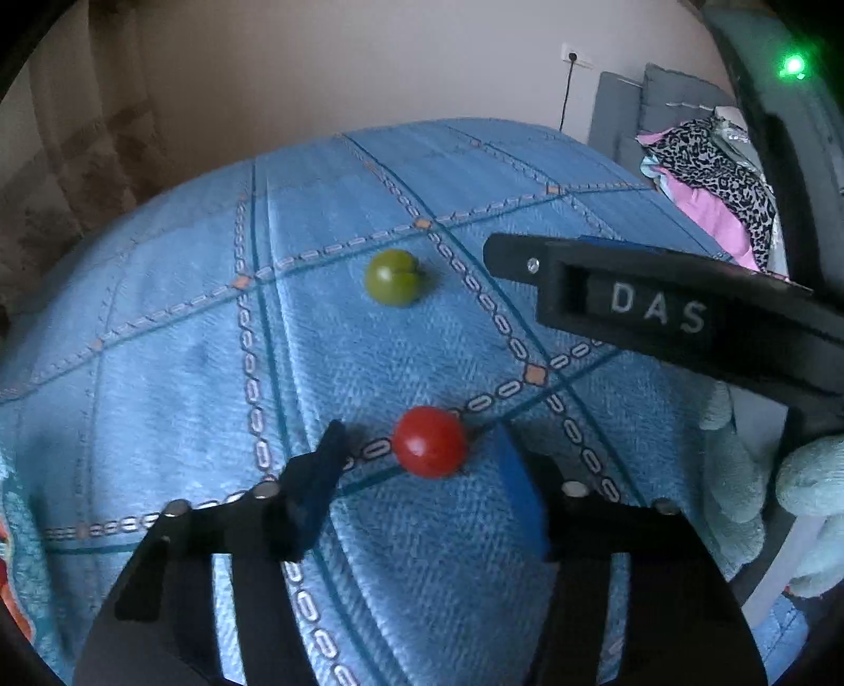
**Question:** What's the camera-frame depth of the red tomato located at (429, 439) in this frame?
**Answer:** ~11 cm.

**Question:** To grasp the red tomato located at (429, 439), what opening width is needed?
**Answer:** ~3 cm.

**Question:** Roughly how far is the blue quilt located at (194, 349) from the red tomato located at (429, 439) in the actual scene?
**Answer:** ~14 cm.

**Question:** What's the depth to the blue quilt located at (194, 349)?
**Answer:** ~15 cm.

